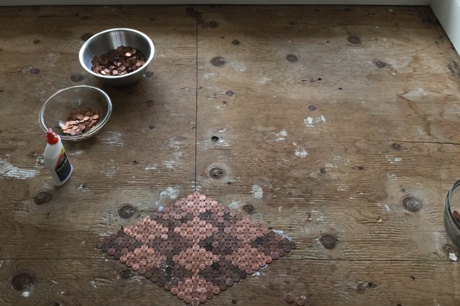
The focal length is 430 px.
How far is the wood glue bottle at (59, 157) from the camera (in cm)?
117.0
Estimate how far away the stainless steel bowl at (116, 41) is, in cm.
152.9
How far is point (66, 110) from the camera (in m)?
1.419
